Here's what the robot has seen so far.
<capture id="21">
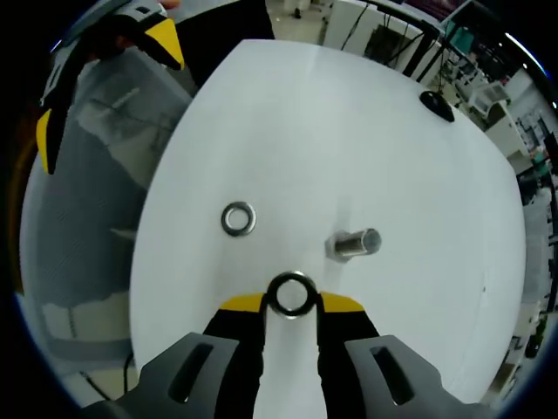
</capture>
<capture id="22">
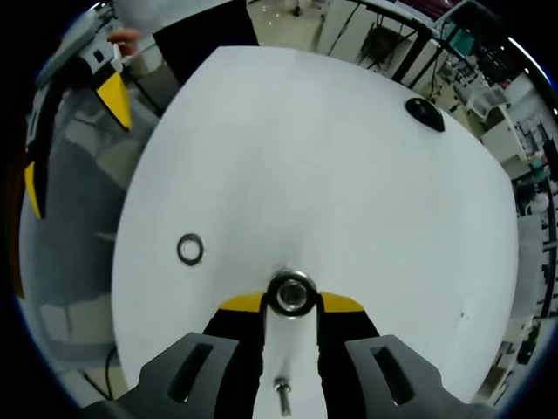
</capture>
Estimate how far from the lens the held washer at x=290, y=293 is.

About 123 mm

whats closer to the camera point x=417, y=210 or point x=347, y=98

Point x=417, y=210

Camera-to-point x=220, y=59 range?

About 253 mm

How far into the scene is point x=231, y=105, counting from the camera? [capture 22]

About 225 mm

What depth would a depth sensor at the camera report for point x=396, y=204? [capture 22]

About 213 mm

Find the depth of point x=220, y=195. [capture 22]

About 195 mm

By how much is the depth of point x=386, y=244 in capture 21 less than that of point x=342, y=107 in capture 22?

56 mm

